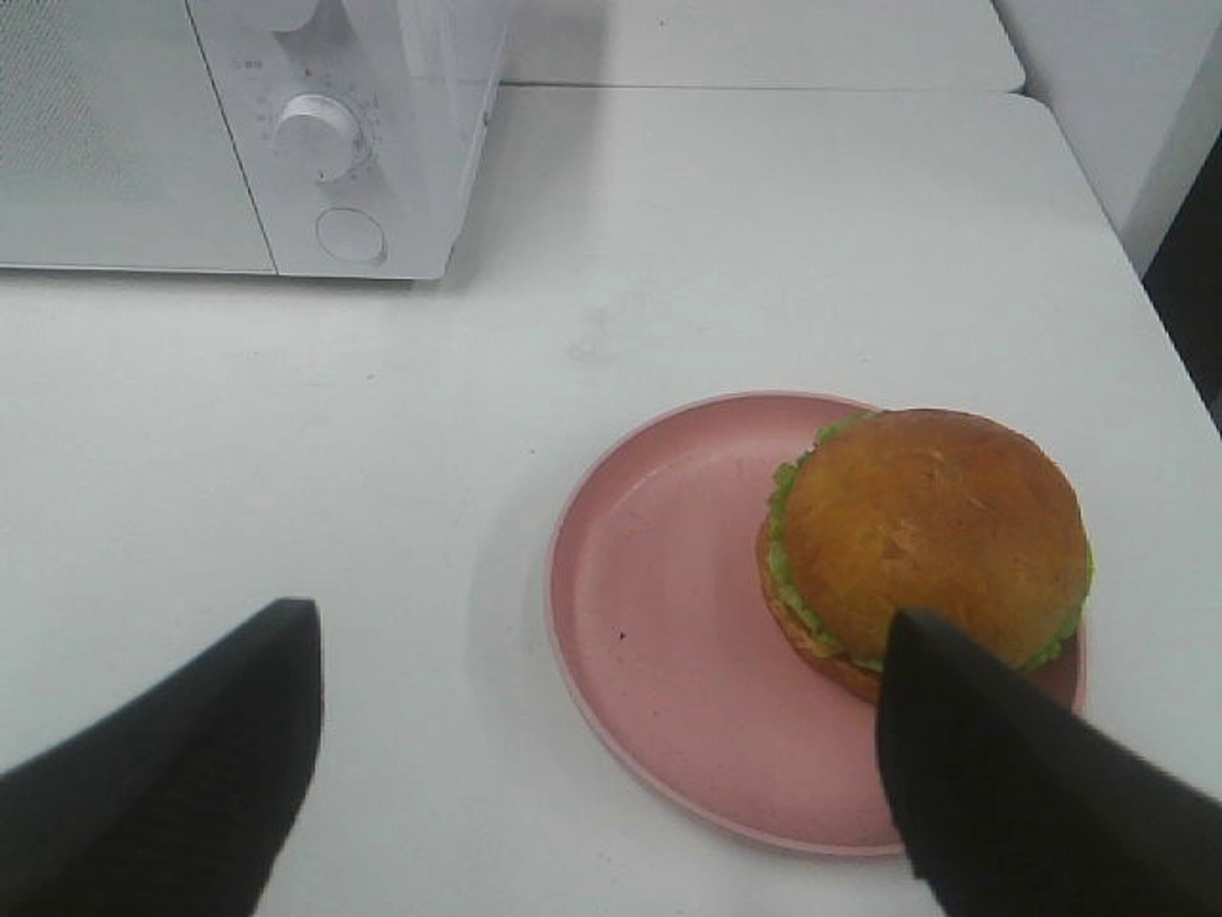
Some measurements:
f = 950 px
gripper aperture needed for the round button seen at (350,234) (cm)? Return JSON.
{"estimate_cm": 3.5}

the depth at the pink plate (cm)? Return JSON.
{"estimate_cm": 38.4}

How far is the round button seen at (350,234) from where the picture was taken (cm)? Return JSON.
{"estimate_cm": 50.7}

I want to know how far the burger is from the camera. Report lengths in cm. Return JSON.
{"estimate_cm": 32.0}

